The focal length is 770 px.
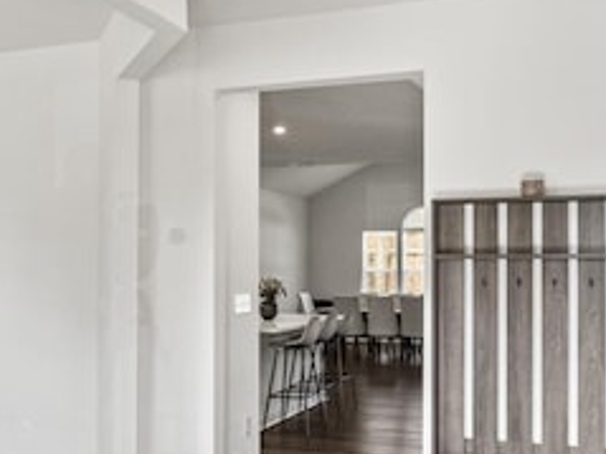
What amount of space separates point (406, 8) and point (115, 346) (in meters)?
2.38

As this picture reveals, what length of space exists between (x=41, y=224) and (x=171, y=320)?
1142 millimetres

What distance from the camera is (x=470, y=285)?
378cm

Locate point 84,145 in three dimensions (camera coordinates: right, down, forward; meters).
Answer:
(-1.34, -0.50, 4.82)

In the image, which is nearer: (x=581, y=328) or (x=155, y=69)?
(x=581, y=328)

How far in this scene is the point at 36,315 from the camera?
4.91 metres

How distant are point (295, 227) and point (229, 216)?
763 cm

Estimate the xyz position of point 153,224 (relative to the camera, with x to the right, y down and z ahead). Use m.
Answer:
(-0.86, -0.01, 4.48)

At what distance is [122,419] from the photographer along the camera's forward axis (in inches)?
166

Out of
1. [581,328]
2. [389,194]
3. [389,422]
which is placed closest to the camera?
[581,328]

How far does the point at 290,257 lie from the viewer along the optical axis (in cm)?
1213

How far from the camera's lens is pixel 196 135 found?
14.7 ft

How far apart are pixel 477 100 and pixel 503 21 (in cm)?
40

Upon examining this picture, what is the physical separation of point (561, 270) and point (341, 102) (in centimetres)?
360

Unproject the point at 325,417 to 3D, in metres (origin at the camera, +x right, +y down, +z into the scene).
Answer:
(0.22, 1.75, 7.10)

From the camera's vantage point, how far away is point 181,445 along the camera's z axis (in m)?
4.42

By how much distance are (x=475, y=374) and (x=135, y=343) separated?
183 cm

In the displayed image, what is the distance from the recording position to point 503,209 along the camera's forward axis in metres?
3.75

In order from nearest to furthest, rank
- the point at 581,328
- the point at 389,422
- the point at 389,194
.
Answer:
the point at 581,328, the point at 389,422, the point at 389,194

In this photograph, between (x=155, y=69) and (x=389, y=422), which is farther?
(x=389, y=422)

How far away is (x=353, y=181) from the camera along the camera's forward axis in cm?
1263

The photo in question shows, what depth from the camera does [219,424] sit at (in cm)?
448
